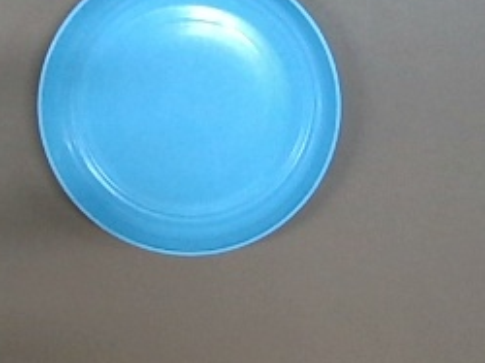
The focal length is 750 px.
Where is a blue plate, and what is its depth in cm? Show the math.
Position in the image: (193, 88)
Edges: (39, 106), (340, 106)
Size in the image = 340 - 39 = 301 px
True size: about 19.7 cm
Distance from the camera = focal length * true size / size in the image = 750 * 19.7 / 301 = 49.1 cm
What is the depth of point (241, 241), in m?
0.508
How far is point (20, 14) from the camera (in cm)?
50.4
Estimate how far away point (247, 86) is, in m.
0.504
